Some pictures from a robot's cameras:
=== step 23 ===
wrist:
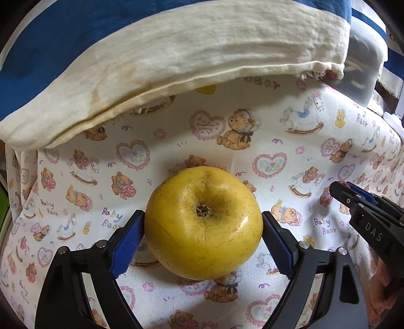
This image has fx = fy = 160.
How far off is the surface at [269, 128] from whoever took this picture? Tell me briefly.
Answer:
Close to 4.6 in.
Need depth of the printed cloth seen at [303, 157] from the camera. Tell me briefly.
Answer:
5.2 in, roughly.
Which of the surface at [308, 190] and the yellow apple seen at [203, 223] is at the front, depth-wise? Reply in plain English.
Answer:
The yellow apple seen at [203, 223], by the look of it.
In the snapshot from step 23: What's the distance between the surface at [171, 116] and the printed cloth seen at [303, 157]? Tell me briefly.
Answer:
~5.1 in
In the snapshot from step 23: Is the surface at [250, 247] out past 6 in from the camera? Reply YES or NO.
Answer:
NO
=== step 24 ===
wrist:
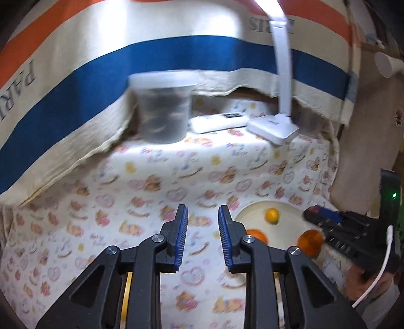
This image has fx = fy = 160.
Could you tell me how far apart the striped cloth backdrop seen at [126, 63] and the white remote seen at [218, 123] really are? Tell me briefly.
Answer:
Just about 7.4 in.
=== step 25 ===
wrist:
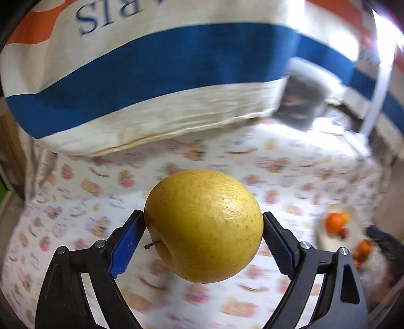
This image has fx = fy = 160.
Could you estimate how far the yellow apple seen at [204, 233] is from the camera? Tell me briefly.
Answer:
Estimated at 3.1 in.
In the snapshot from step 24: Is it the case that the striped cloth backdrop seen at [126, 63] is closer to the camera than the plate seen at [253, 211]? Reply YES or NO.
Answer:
YES
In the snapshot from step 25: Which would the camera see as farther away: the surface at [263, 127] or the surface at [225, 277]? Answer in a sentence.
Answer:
The surface at [263, 127], it's more distant.
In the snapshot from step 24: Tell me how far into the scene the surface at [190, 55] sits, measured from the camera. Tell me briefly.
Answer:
8.1 in, roughly.
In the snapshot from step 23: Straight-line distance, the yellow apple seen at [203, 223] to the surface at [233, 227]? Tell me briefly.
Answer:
Somewhere around 0.7 in.
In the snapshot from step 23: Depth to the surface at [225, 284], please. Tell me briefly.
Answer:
4.2 in.
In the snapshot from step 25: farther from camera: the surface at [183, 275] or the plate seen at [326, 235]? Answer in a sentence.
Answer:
It would be the plate seen at [326, 235].
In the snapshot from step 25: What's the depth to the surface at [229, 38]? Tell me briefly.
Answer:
About 4.1 in from the camera.
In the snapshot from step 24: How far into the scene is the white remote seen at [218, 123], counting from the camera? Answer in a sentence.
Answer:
The white remote seen at [218, 123] sits about 10.9 in away.
